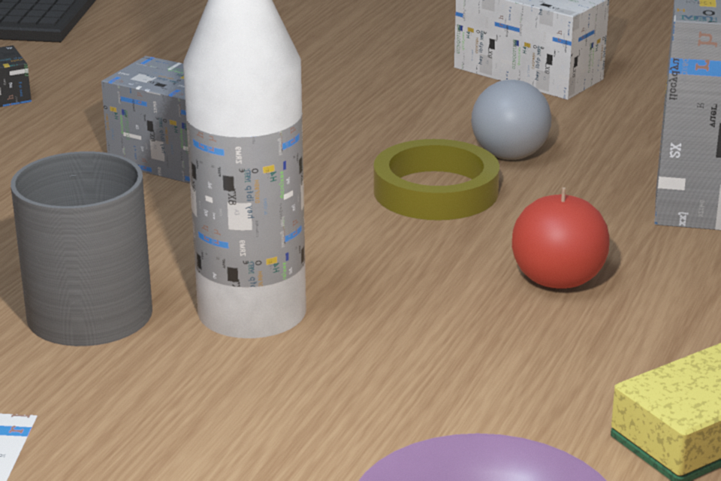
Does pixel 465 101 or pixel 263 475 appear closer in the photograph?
pixel 263 475

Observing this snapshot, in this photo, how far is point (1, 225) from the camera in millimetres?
1217

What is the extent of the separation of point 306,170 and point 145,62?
16.4 cm

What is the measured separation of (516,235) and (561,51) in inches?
13.90

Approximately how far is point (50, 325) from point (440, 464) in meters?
0.300

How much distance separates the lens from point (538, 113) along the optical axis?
4.213 feet

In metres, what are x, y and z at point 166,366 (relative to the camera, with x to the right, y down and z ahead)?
(-0.128, 0.083, 1.038)

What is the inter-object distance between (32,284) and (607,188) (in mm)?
479

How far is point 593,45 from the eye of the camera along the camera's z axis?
1.440 m

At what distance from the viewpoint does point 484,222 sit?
1219mm

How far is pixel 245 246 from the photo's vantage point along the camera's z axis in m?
1.036

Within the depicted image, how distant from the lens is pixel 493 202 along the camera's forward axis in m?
1.246

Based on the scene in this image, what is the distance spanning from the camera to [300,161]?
103.8 cm

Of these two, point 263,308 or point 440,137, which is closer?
point 263,308

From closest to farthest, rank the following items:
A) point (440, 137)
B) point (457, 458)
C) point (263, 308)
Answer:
1. point (457, 458)
2. point (263, 308)
3. point (440, 137)

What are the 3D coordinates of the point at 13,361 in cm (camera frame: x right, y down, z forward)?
(-23.1, 8.0, 104.4)

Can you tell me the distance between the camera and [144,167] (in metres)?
1.296
